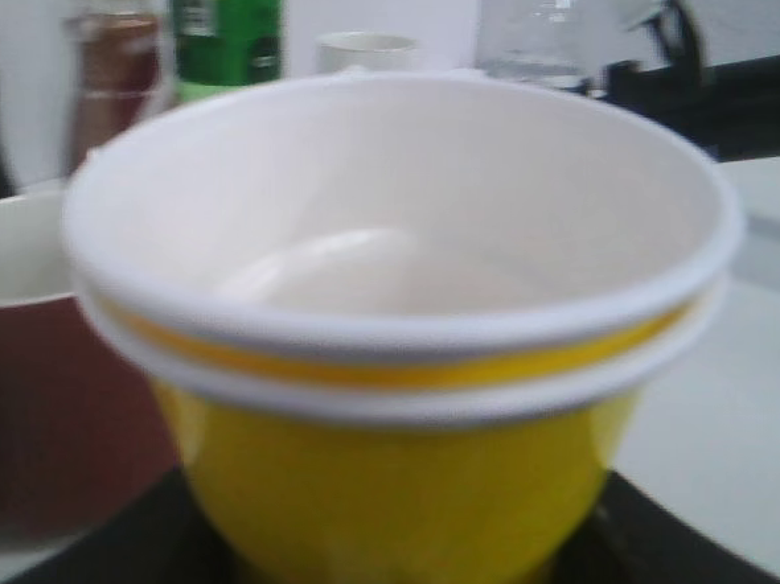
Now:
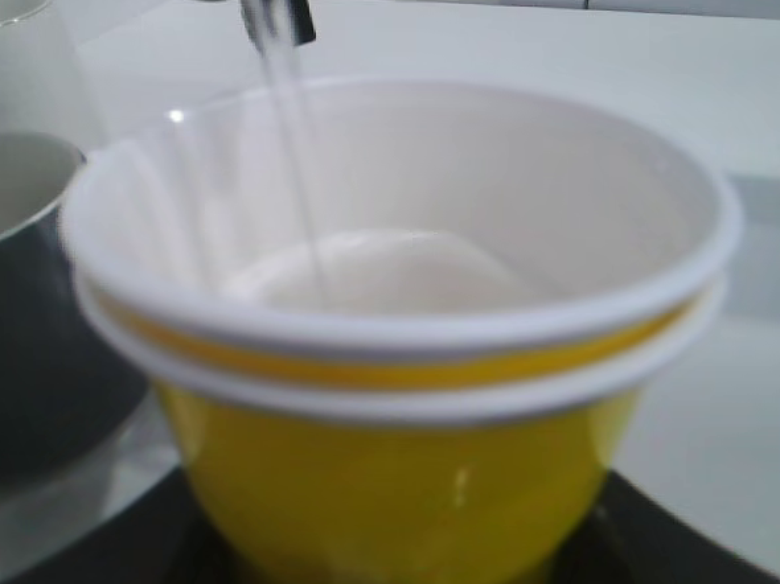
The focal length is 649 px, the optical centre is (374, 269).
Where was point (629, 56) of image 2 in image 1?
out of view
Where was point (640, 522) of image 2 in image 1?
on the gripper
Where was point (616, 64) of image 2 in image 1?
out of view
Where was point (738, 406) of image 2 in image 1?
out of view
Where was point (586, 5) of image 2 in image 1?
out of view
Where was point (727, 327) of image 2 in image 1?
out of view
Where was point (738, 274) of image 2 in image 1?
out of view
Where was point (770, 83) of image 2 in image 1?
out of view
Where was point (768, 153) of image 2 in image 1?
out of view
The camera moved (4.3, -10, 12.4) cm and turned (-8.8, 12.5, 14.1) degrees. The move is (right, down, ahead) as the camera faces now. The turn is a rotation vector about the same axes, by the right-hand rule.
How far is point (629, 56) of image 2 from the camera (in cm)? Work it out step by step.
Same point in image 1: out of view, so can't triangulate
Estimated depth ≈ 45.5 cm
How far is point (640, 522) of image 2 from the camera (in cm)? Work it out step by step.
Same point in image 1: it moves with the camera, so can't triangulate
Estimated depth ≈ 7.2 cm
